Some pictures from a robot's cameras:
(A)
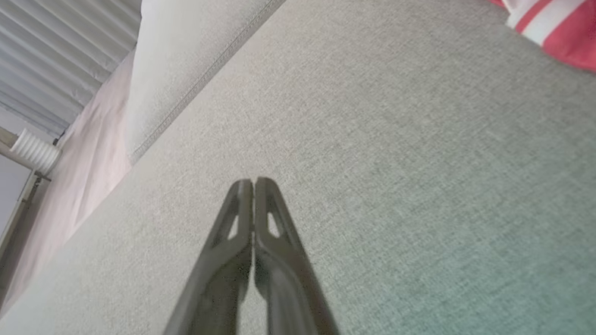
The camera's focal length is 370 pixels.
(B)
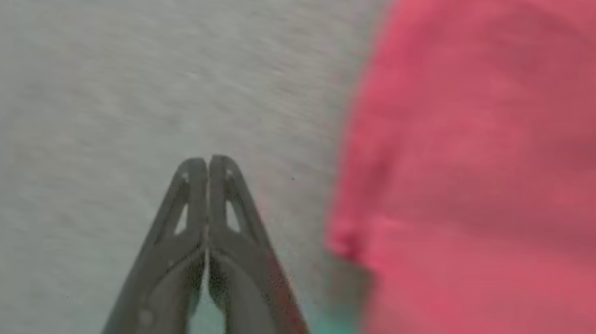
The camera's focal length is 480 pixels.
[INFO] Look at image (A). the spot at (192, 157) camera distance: 12.2 inches
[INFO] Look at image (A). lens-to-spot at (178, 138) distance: 14.4 inches
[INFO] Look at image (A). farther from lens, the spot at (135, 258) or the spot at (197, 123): the spot at (197, 123)
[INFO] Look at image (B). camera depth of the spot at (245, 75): 5.5 inches
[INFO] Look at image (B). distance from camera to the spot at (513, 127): 3.7 inches
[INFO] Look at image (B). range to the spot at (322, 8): 5.7 inches
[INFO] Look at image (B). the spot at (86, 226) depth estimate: 5.2 inches
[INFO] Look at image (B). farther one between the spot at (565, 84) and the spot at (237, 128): the spot at (237, 128)
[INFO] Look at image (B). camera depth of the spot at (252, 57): 5.6 inches
